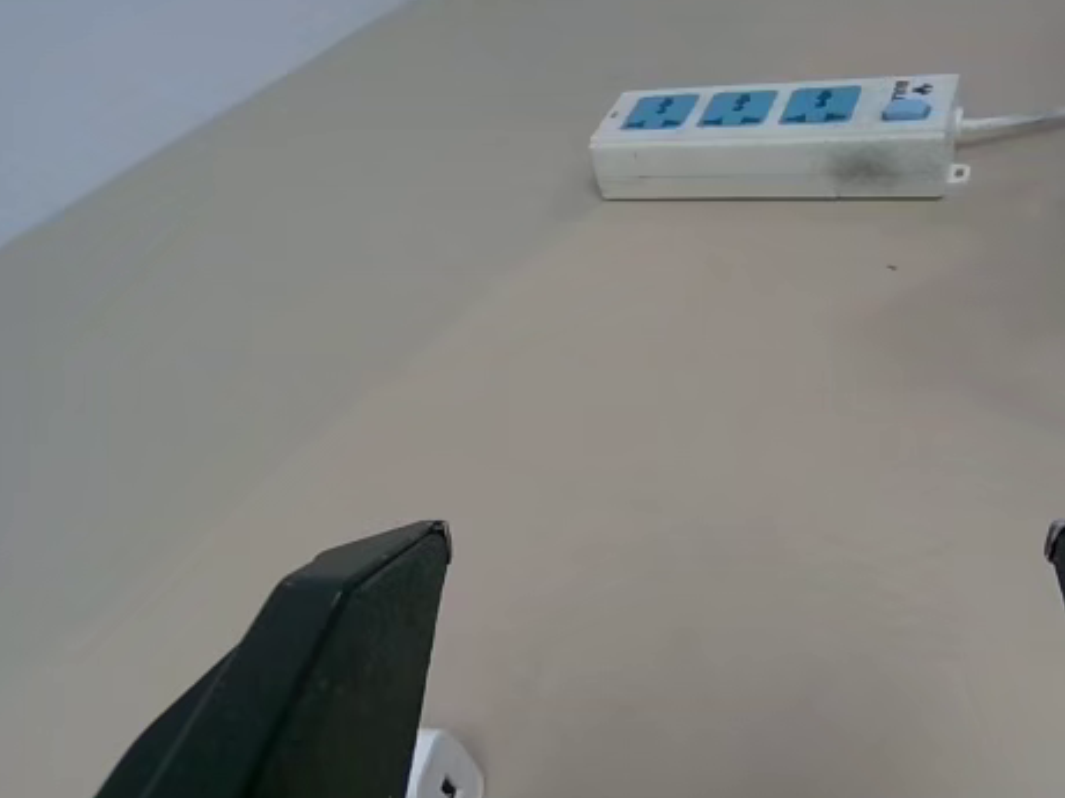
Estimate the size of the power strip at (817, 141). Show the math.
Actual size ≈ 16.5 cm
Edge pixels: (591, 152), (954, 135)
Apparent size = √((954 - 591)² + (152 - 135)²) = 363 px
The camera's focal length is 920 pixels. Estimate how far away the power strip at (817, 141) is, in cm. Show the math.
Distance from the camera = focal length · actual size / apparent size = 920 · 16.5 / 363 = 41.8 cm
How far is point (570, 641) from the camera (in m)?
0.28
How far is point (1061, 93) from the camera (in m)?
0.43
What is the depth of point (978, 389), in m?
0.33
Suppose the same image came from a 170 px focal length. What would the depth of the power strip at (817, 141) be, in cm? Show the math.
Distance from the camera = focal length · actual size / apparent size = 170 · 16.5 / 363 = 7.7 cm
